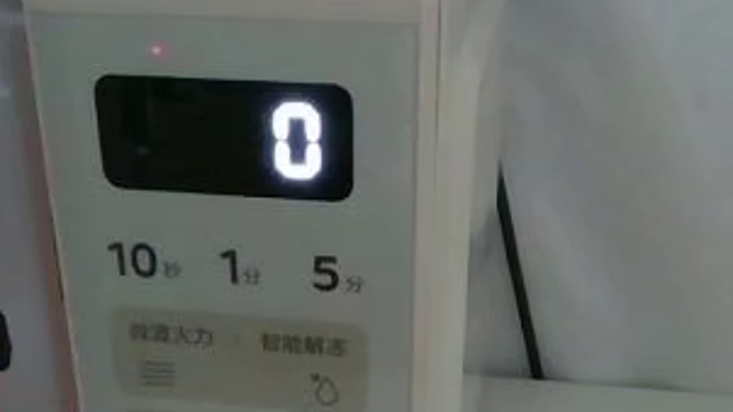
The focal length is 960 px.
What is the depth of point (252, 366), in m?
0.211
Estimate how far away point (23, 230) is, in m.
0.205
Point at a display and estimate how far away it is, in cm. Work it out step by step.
Position in the image: (256, 140)
Opposite edges: (98, 130), (351, 144)
Size in pixels = √((351 − 98)² + (144 − 130)²) = 253 px
True size ≈ 5.2 cm
Distance = focal length × true size ÷ size in pixels = 960 × 5.2 ÷ 253 = 19.7 cm
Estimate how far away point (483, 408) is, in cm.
50.6
